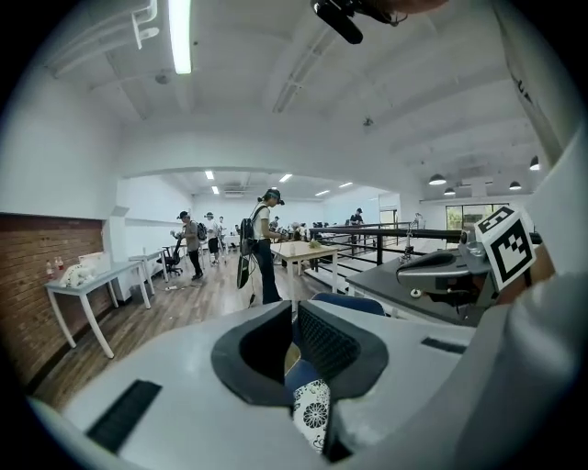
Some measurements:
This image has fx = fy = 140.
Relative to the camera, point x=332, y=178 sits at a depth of 3118 mm.
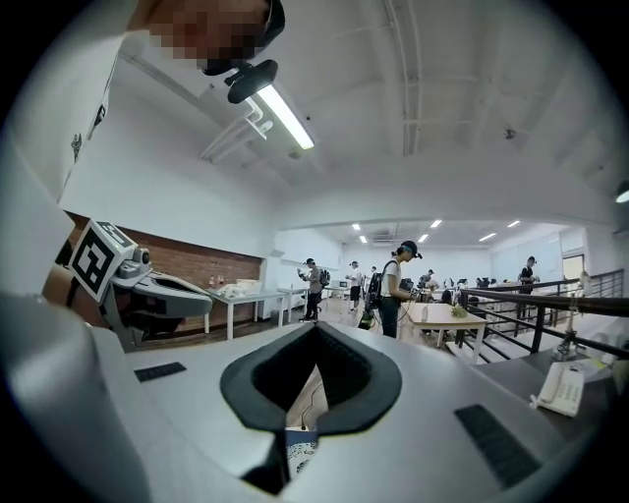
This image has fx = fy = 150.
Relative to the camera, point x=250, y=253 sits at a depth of 2887 mm.
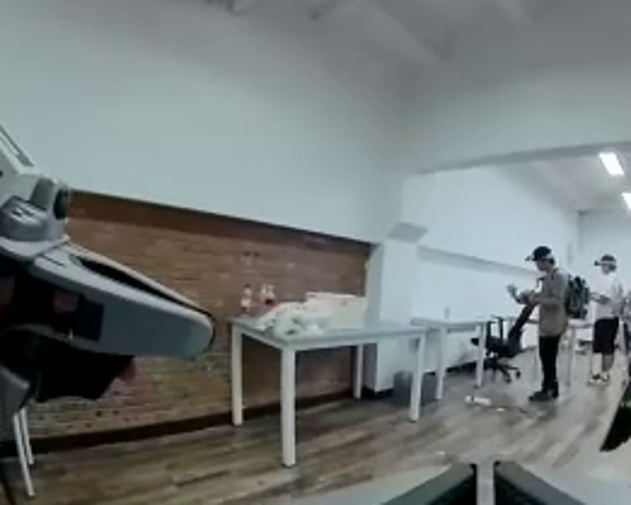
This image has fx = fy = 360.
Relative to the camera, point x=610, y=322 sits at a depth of 3201 mm.
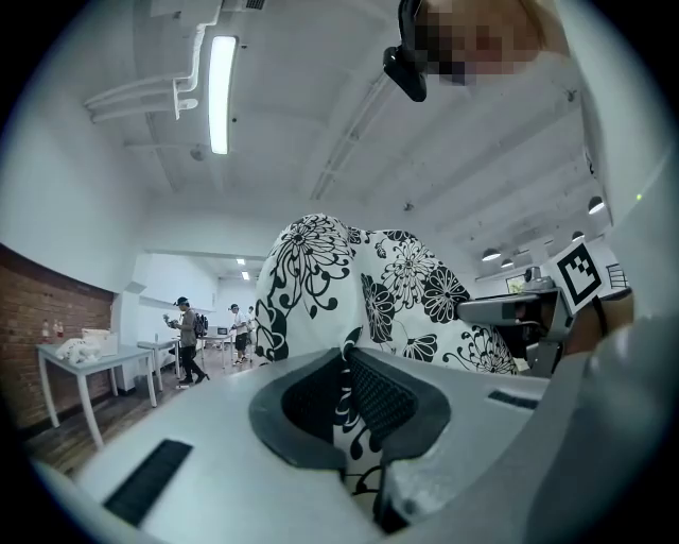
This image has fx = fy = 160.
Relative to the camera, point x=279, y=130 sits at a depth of 1765 mm.
